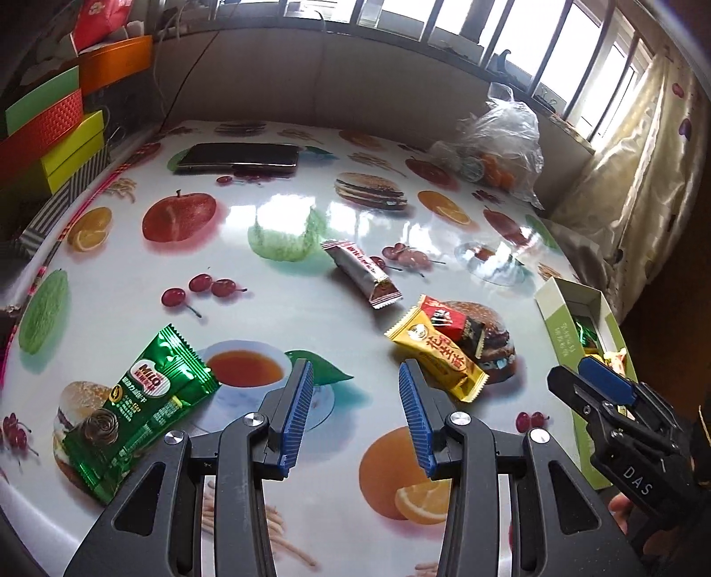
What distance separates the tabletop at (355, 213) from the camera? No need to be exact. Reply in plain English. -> Somewhere near 28 centimetres.
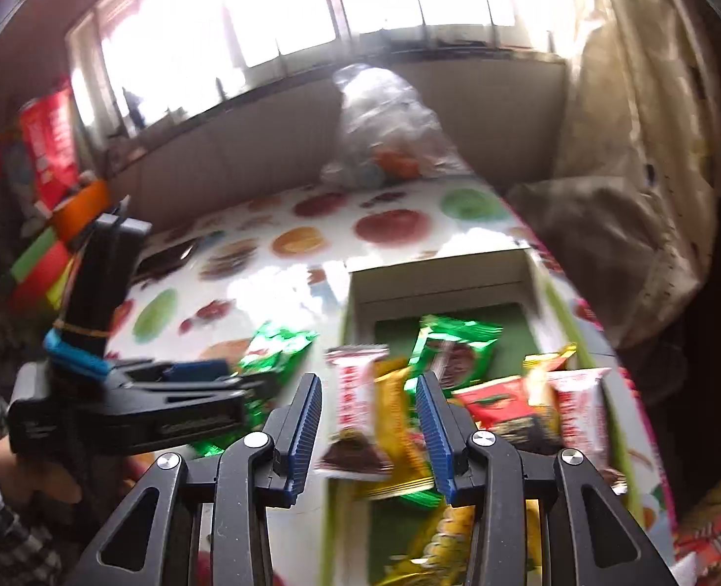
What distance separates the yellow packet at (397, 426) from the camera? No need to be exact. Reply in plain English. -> Somewhere near 14 centimetres.
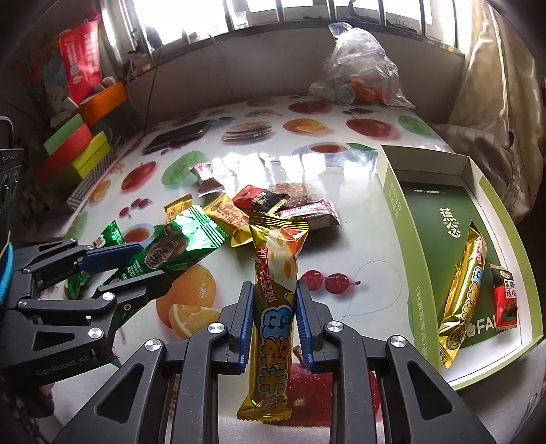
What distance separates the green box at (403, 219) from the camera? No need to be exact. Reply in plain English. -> Somewhere near 16 centimetres.
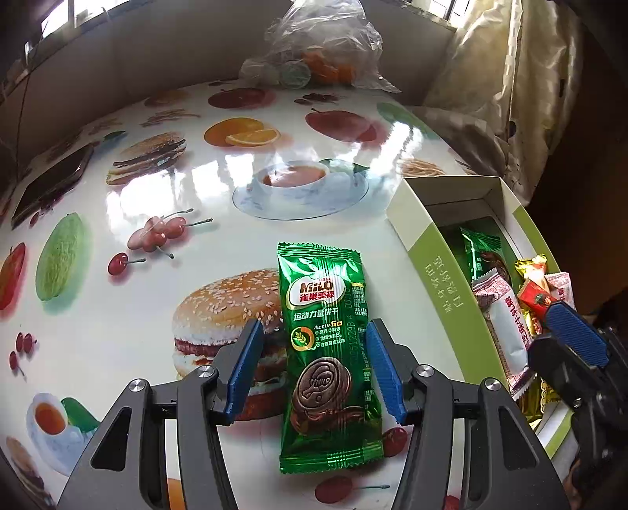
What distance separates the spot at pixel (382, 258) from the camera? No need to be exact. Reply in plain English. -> Somewhere near 16 centimetres.
